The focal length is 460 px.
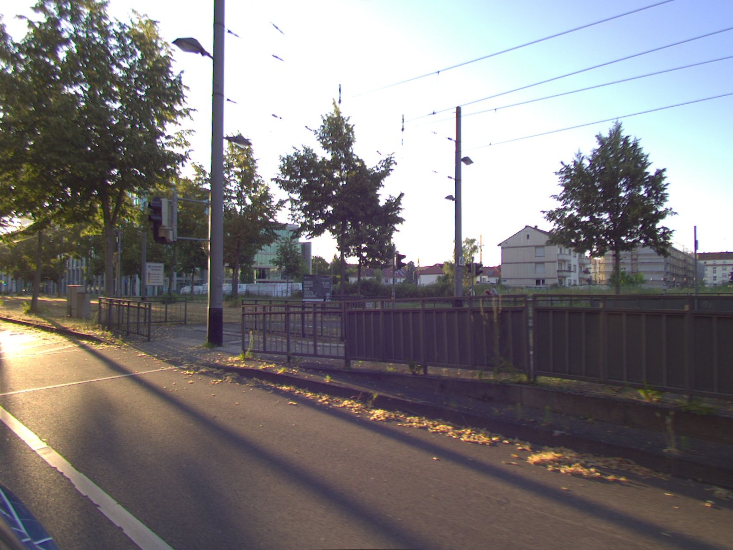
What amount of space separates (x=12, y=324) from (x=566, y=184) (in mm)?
26934

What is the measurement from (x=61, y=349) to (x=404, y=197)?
51.7 feet

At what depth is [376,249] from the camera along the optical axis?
3617 cm

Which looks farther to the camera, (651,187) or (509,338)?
(651,187)

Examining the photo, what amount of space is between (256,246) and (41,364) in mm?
20064

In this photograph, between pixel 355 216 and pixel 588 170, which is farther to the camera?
pixel 588 170

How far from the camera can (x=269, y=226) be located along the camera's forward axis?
31.0 m

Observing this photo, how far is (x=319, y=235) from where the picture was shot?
24.2 m

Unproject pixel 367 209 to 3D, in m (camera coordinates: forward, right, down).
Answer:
(21.88, 0.06, -3.06)

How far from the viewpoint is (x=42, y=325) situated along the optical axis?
16.0m

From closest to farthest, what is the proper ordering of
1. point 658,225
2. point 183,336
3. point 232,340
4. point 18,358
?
point 18,358, point 232,340, point 183,336, point 658,225

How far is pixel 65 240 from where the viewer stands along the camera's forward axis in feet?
189

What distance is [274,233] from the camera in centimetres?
3067

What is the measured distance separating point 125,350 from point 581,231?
2624cm

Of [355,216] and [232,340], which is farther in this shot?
[355,216]

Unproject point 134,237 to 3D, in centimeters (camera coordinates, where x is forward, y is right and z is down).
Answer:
(4417, -2238, -356)

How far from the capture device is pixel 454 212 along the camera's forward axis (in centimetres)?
1893

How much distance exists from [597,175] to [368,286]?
3131 centimetres

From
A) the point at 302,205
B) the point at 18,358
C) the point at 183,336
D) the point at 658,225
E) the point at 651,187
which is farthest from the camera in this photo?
the point at 658,225

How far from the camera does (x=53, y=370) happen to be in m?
8.39

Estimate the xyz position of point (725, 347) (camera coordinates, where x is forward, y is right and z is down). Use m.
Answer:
(3.86, 3.04, 0.59)

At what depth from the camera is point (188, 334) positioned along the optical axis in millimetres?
13618

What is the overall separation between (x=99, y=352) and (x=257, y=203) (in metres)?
20.4
